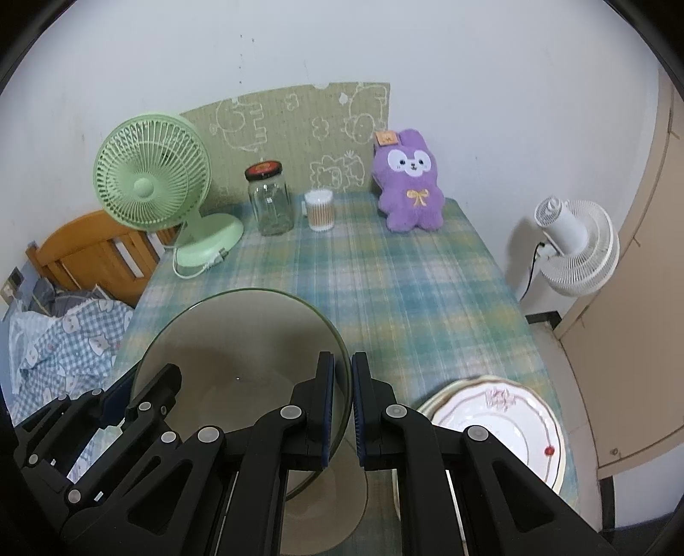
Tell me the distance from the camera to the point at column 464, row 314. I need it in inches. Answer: 14.3 inches
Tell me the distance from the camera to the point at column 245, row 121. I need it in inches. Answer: 17.4 inches
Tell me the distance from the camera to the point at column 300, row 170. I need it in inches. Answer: 21.5 inches
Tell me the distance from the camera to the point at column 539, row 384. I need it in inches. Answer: 10.8 inches
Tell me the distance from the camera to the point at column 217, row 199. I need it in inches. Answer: 22.8 inches
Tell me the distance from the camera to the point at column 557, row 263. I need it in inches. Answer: 20.7 inches
